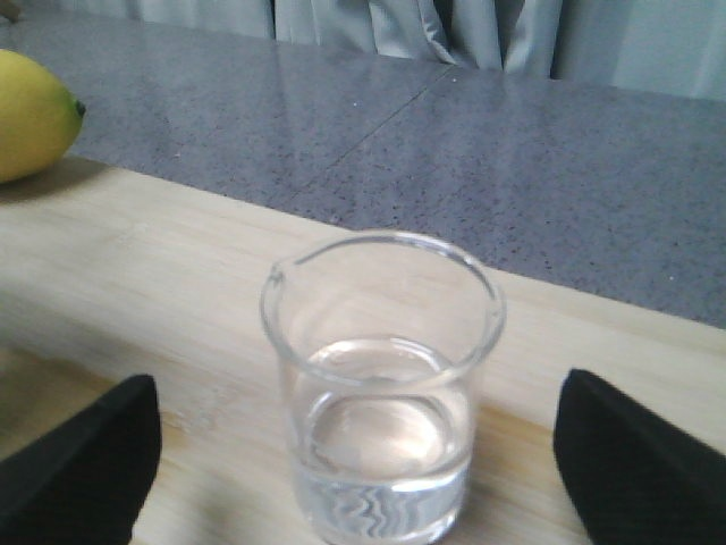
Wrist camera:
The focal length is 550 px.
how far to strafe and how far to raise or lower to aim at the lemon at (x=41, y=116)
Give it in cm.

Getting the TCP in line with the lemon at (x=41, y=116) takes 14.9 cm left and 4.2 cm up.

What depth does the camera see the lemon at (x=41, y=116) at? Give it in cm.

The lemon at (x=41, y=116) has a depth from the camera of 26.0 cm.

